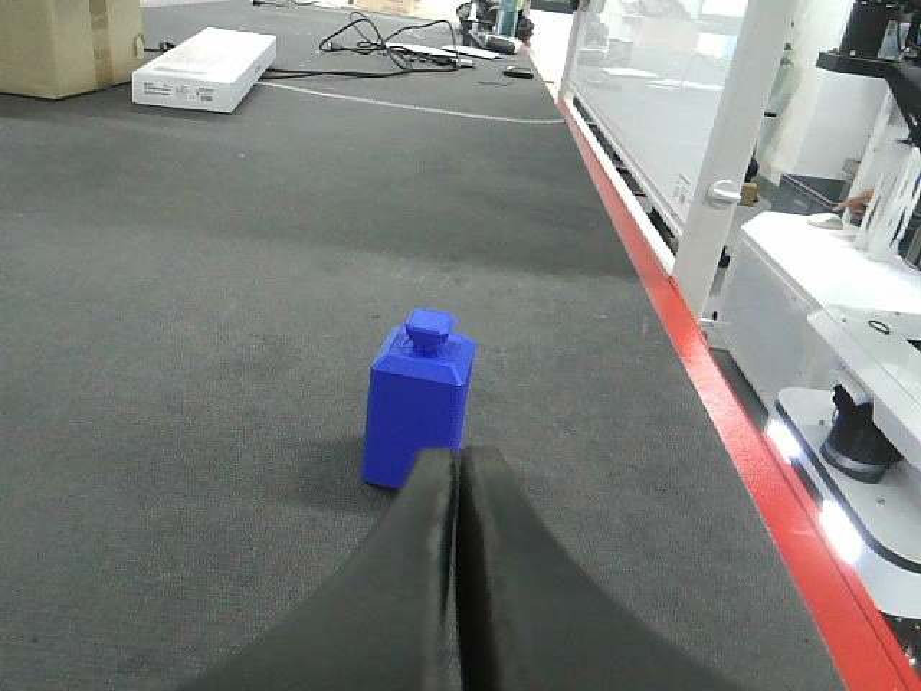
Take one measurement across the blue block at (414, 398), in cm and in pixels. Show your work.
Real size ~ 4.6 cm
Edge pixels: (368, 392), (465, 406)
Size in the image = sqrt((465 - 368)**2 + (406 - 392)**2) = 98 px
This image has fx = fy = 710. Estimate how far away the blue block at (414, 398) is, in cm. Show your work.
Depth = focal length * real size / size in the image = 710 * 4.6 / 98 = 33.3 cm
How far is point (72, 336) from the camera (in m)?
0.453
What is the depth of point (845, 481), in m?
1.151
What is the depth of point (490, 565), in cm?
8.5
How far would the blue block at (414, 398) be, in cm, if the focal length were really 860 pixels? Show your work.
Depth = focal length * real size / size in the image = 860 * 4.6 / 98 = 40.4 cm
